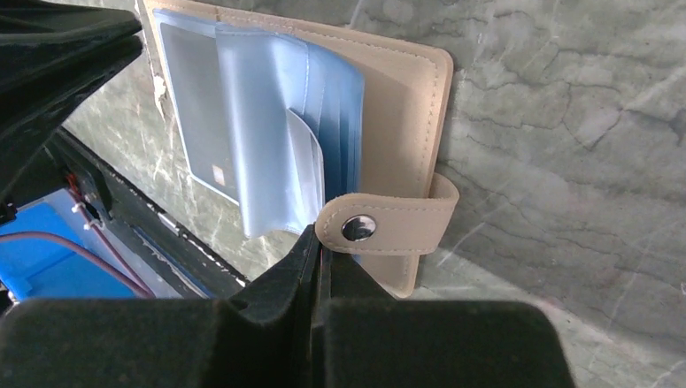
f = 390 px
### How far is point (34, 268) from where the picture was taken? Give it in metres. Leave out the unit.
0.579

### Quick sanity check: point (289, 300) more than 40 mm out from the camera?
Yes.

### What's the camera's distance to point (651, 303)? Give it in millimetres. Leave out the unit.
107

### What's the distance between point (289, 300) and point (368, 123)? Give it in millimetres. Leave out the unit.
77

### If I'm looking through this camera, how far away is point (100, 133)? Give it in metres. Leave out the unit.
0.334

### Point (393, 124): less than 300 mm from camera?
Yes.

